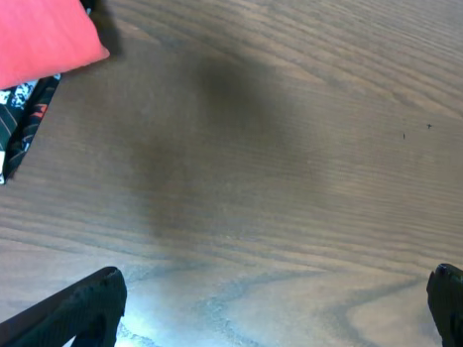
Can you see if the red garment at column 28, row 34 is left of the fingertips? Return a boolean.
true

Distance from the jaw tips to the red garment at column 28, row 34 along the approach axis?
0.140 meters from the fingertips.

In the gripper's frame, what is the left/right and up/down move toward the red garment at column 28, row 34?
Move the gripper 0.153 meters to the left and 0.061 meters up.

